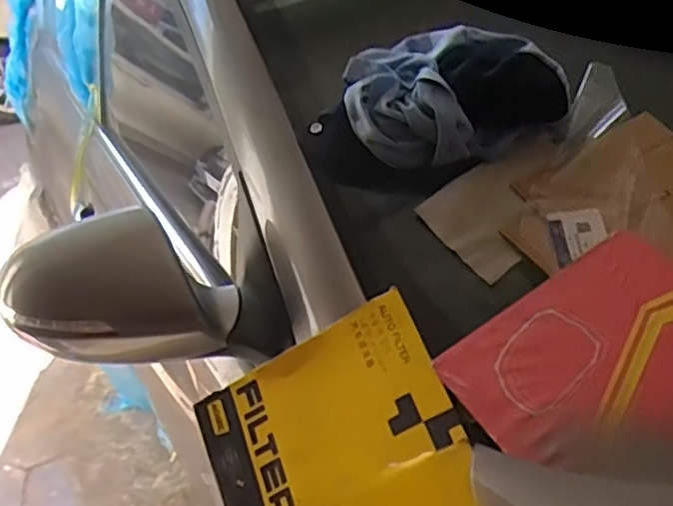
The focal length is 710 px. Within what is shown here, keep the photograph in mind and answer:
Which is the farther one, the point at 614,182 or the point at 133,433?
the point at 133,433

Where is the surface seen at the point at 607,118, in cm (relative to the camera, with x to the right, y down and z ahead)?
(27.8, -13.8, 72.3)

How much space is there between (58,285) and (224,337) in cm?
23.3

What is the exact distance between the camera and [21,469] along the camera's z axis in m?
2.200

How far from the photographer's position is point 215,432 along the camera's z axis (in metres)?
0.660

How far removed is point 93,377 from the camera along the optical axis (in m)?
2.607

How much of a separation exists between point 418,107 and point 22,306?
0.502 meters

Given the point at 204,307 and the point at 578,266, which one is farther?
the point at 204,307

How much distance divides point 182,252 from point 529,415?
1.951 ft

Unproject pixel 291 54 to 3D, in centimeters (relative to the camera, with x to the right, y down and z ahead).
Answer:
(-5.6, -24.4, 86.9)

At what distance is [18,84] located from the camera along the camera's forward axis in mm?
2483

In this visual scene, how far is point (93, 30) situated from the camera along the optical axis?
5.020 feet

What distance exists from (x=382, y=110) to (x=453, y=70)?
0.291 ft

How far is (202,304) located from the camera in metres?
0.730

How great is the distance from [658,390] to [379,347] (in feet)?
0.744

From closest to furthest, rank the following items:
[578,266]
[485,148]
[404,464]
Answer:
[404,464]
[578,266]
[485,148]

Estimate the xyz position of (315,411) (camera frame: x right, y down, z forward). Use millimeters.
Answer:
(-19, 140, 625)

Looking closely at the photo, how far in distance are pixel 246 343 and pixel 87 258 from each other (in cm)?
22.8

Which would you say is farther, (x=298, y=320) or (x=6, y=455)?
(x=6, y=455)

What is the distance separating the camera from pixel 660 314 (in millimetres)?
591

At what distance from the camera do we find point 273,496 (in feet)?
2.003

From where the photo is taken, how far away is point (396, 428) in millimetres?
583

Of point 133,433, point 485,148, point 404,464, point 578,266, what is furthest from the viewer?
point 133,433
